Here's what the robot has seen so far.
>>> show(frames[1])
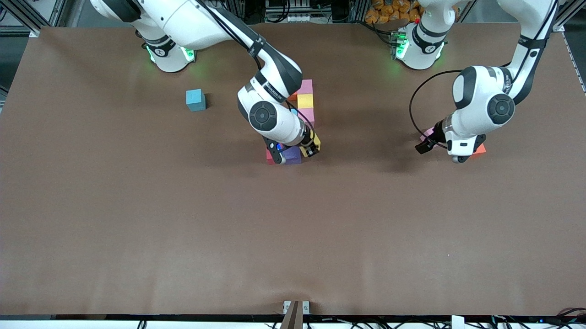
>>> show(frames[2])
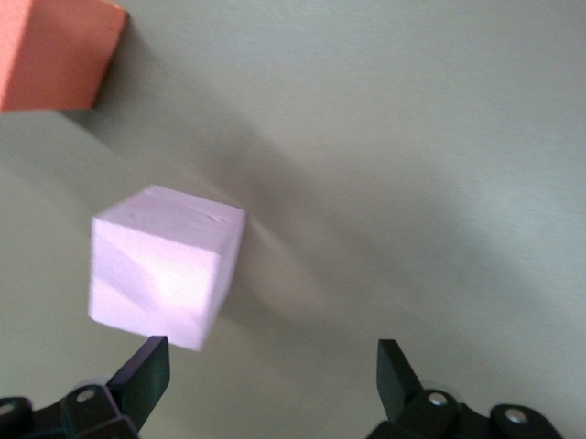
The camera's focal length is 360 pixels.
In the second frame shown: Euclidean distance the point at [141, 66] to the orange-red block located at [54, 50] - 4 cm
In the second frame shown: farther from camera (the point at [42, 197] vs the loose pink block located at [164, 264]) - the point at [42, 197]
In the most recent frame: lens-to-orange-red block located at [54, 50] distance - 16 cm
